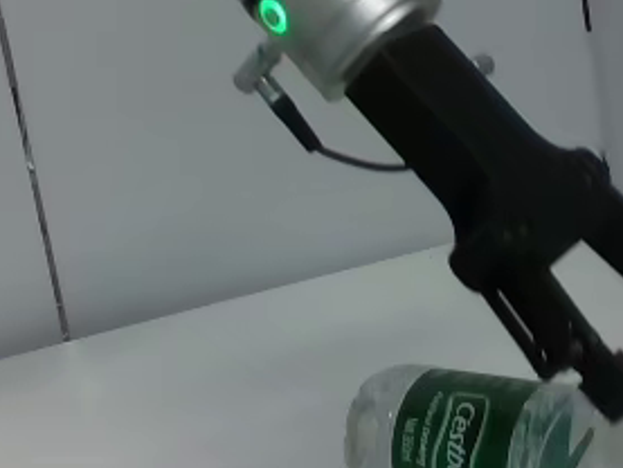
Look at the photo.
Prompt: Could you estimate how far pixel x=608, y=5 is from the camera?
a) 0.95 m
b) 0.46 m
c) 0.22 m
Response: a

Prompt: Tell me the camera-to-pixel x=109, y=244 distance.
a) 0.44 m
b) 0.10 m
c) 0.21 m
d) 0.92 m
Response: d

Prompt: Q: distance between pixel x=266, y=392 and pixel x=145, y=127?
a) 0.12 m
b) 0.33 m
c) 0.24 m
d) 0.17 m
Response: c

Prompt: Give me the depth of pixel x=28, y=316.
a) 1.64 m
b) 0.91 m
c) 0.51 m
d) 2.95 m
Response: b

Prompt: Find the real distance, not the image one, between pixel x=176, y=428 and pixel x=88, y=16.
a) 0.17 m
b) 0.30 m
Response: b

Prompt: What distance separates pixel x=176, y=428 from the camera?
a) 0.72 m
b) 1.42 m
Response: a

